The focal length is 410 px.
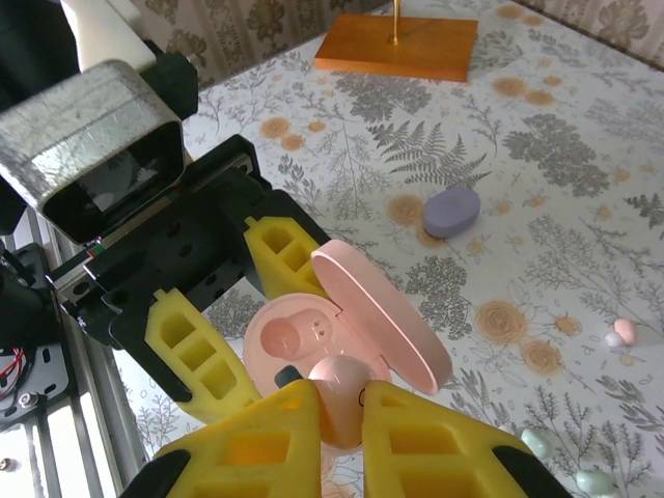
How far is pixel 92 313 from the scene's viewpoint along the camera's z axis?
0.508 feet

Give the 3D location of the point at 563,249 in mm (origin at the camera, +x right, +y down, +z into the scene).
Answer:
(218, 1, 383)

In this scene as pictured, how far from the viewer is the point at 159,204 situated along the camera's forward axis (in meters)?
0.163

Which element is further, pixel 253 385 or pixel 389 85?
pixel 389 85

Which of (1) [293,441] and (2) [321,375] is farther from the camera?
(2) [321,375]

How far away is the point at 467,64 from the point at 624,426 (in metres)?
0.441

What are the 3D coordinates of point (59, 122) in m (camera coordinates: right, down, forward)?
(-0.066, -0.030, 0.096)

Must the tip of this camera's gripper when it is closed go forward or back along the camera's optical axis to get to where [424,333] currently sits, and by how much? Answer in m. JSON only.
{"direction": "forward", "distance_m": 0.021}

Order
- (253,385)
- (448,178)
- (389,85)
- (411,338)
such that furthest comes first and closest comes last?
(389,85)
(448,178)
(253,385)
(411,338)

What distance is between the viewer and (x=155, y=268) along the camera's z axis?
0.147m

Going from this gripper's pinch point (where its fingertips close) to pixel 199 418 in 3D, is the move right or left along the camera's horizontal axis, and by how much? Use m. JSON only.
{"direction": "left", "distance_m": 0.047}

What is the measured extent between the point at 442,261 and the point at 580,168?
193 millimetres

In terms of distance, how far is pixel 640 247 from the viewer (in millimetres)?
375

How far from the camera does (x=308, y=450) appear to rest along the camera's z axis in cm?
6.3

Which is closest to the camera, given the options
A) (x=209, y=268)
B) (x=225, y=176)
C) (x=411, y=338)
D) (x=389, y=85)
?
(x=411, y=338)

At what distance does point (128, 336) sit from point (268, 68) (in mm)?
557

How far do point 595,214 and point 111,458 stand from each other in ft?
1.620

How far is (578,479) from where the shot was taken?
0.277 meters

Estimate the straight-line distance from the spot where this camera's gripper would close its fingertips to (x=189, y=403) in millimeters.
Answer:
66

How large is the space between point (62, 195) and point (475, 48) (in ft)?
1.998

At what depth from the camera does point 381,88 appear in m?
0.546

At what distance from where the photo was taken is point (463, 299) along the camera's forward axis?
36.8 cm

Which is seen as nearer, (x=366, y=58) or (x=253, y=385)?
(x=253, y=385)

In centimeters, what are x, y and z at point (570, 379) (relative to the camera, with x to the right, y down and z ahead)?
(18.8, 10.4, 32.0)

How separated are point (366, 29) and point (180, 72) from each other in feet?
1.838

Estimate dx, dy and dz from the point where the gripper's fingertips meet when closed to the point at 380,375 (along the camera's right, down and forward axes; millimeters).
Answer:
(15, 8, 47)

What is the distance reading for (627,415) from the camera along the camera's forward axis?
302 mm
